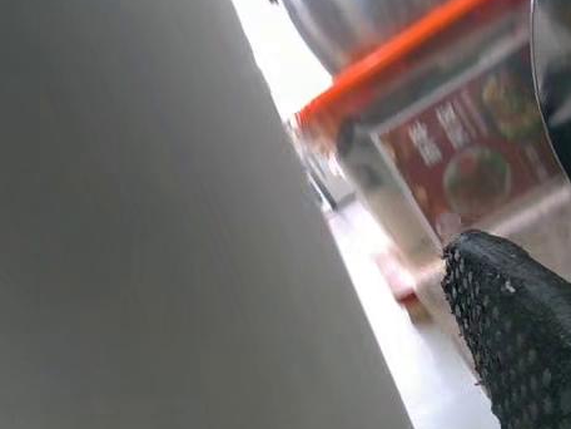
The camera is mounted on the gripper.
### Find the real distance, not the image one, between the spot at pixel (45, 13) and the spot at pixel (44, 156). Measure in cm. Tell me briefly.
Looks like 1.1 centimetres.

### Find the distance between the spot at pixel (544, 366) and the spot at pixel (149, 284). Measure in cm. Tell me briefly.
Close to 5.3 centimetres.

### Depth of the spot at pixel (193, 321) from the viewer? Measure in cm. Tell me briefly.
5.0 centimetres from the camera.

### Do you think the spot at pixel (44, 156) or the spot at pixel (544, 366) is closer to the camera? Tell me briefly.
It's the spot at pixel (44, 156).

### What depth does the camera see the spot at pixel (149, 284) at? Measure in cm. Tell me briefly.
Maybe 4.8 centimetres.

### How much is the distance from the spot at pixel (193, 321) to the spot at pixel (55, 238)? Measure in cm. Tell me briefly.
Roughly 1.5 centimetres.

